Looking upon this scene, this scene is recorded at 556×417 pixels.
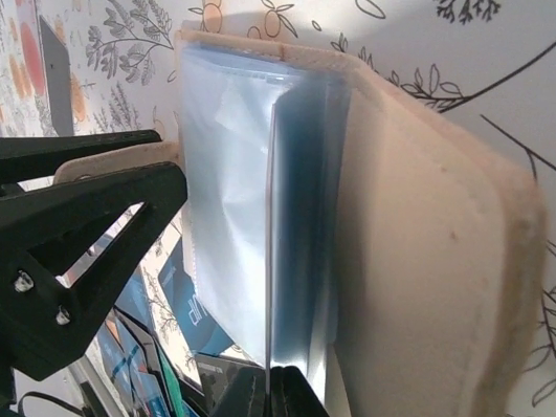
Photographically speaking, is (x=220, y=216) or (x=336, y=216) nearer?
(x=336, y=216)

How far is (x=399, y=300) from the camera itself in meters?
0.086

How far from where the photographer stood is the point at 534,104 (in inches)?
2.97

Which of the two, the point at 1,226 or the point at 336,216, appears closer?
the point at 336,216

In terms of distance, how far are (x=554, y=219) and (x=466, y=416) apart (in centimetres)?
3.9

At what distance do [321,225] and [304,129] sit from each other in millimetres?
22

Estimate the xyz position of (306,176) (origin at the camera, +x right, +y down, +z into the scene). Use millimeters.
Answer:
(6, -7, 103)

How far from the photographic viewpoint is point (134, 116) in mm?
212

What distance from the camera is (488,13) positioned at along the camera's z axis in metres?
0.078

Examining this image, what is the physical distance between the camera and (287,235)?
0.348 ft

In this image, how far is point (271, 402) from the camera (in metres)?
0.077

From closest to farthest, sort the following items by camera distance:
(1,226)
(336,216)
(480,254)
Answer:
(480,254) → (336,216) → (1,226)

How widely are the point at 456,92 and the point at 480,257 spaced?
0.104 feet

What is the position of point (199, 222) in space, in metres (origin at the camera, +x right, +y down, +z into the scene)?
(-0.026, 0.005, 0.147)

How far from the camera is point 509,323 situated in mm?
74

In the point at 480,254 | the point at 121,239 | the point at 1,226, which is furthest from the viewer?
the point at 121,239

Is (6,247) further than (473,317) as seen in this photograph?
Yes

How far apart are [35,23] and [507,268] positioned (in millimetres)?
346

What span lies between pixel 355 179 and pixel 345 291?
26 millimetres

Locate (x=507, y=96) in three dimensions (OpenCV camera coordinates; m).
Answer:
(0.039, -0.019, 0.078)

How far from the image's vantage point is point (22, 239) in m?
0.132

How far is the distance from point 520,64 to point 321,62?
1.62 inches

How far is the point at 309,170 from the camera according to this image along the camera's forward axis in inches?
4.05
